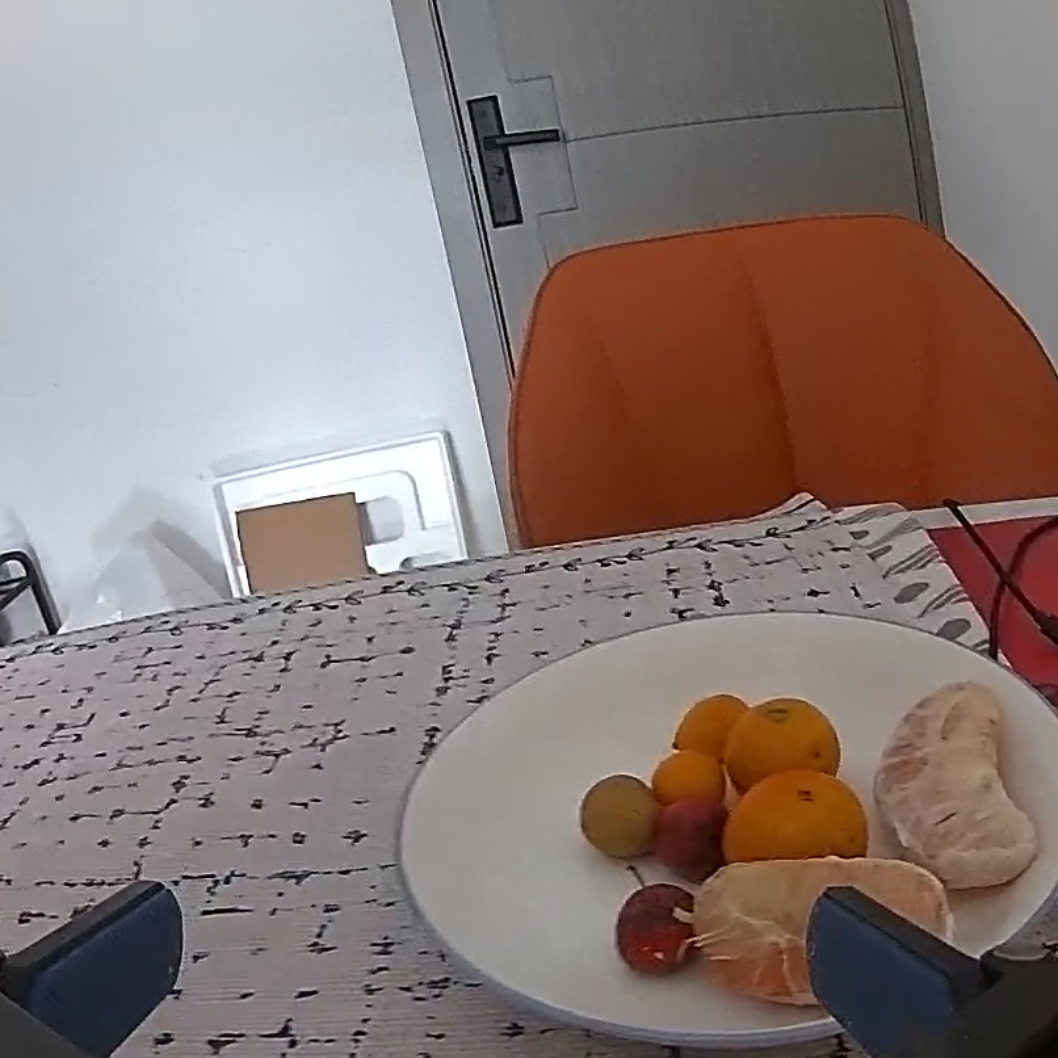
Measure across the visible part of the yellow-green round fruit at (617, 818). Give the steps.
Real span ≈ 2.7 cm
Edges: (615, 859), (621, 775)
Apparent span = √((621 − 615)² + (859 − 775)²) = 84 px
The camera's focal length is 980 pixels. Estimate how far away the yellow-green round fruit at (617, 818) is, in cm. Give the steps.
Distance = focal length × real span / apparent span = 980 × 2.7 / 84 = 31.5 cm
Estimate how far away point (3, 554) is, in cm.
194.3
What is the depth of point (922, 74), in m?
1.361
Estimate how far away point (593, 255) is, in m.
0.773
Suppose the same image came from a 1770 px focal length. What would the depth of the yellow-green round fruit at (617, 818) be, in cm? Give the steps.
Distance = focal length × real span / apparent span = 1770 × 2.7 / 84 = 56.9 cm
